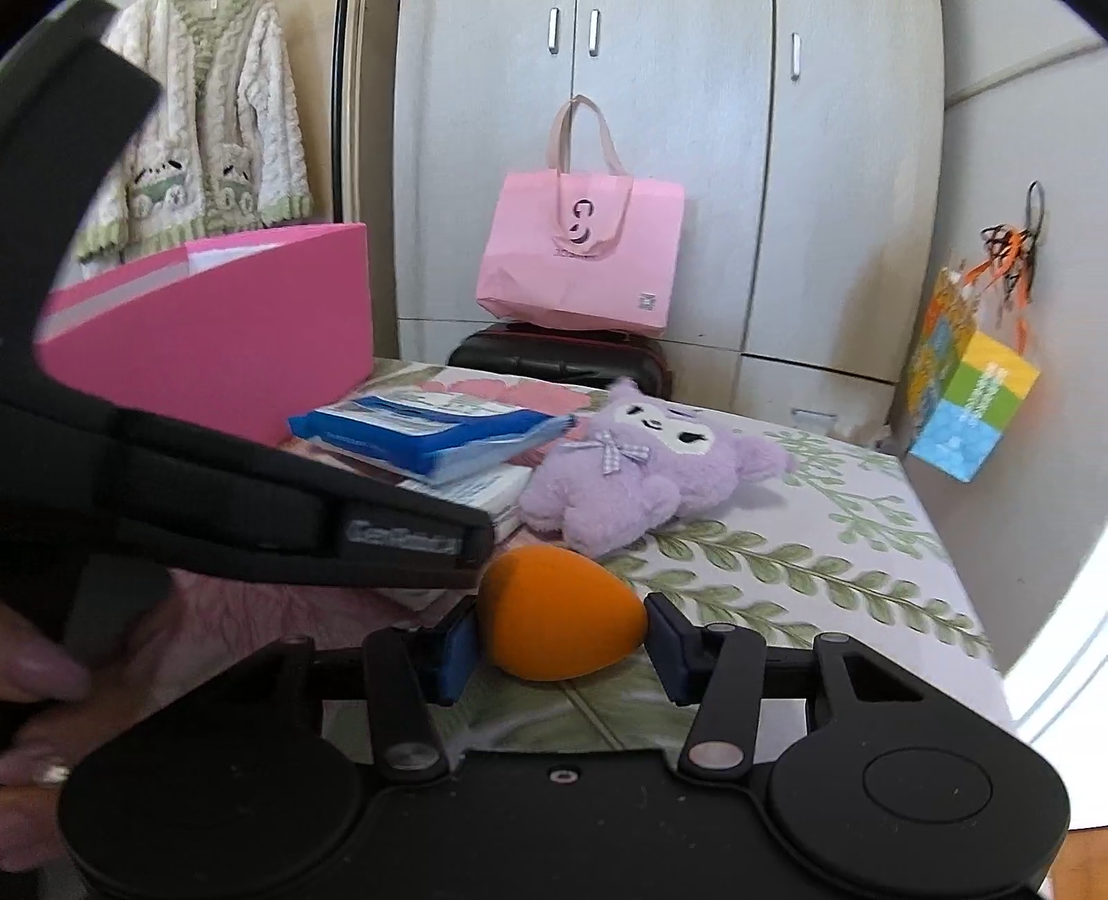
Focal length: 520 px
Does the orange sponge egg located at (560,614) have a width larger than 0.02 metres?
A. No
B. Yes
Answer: B
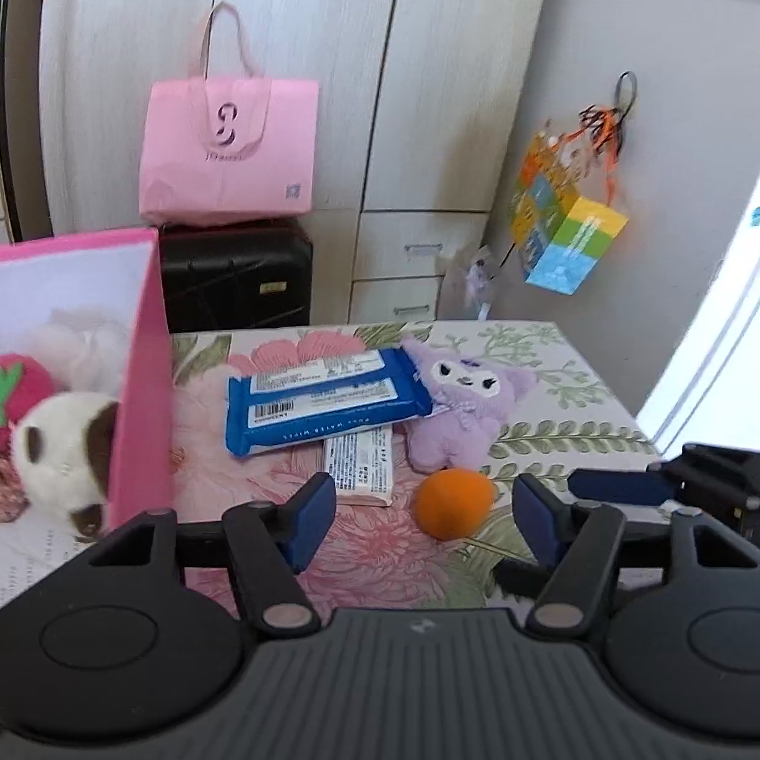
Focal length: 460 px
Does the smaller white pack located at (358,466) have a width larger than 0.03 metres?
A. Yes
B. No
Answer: A
